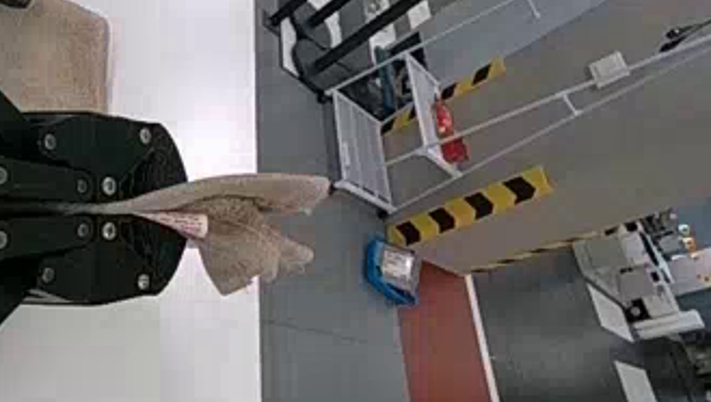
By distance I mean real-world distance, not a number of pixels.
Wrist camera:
As the crow flies, the spot at (364,189) to the spot at (519,55) is 0.95 m.
The camera is separated from the spot at (366,81) by 2.72 m.
Of the spot at (364,189) and the spot at (524,264), the more distant from the viewpoint is the spot at (524,264).
The spot at (629,249) appears at a camera distance of 6.88 m.
The distance of the spot at (575,394) from the spot at (366,81) is about 3.16 m.
In this image, the depth of the spot at (519,55) is roughly 2.19 m.
The Euclidean distance from the spot at (524,264) to the spot at (629,249) measures 3.73 m.
